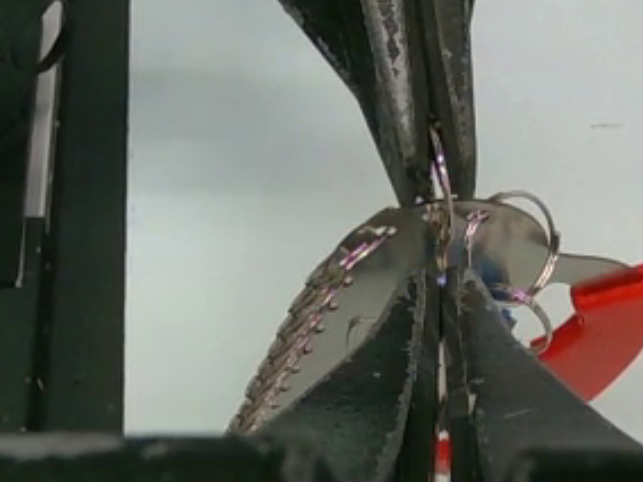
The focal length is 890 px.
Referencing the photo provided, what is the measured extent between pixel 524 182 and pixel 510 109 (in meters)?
0.062

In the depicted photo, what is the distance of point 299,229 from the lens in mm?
514

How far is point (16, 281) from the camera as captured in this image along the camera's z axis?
0.467m

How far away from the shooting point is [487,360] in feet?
0.325

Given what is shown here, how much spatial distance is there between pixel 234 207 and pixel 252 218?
13mm

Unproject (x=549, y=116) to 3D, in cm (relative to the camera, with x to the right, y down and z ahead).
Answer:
(15.7, -8.6, 59.4)

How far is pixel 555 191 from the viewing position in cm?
55.9

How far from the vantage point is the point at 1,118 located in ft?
1.596

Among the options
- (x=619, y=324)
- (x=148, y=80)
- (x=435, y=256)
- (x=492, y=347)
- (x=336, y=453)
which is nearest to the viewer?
(x=336, y=453)

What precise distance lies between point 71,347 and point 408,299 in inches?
14.46

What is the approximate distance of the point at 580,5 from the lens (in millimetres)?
665

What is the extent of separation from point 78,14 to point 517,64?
298mm

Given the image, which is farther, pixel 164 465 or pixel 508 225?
pixel 508 225

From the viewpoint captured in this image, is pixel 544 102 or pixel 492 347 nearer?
pixel 492 347

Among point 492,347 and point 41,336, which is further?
point 41,336

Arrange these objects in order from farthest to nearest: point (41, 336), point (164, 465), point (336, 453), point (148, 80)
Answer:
point (148, 80) > point (41, 336) > point (336, 453) > point (164, 465)

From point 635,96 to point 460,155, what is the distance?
510 mm

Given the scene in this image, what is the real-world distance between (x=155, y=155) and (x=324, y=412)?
0.461 m

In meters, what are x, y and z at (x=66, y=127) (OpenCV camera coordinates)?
(-0.146, -0.067, 0.538)

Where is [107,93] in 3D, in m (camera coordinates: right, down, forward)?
(-0.128, -0.090, 0.555)

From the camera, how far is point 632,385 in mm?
487

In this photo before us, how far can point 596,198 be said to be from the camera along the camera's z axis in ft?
1.838

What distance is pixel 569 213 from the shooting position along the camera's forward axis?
55.0 centimetres
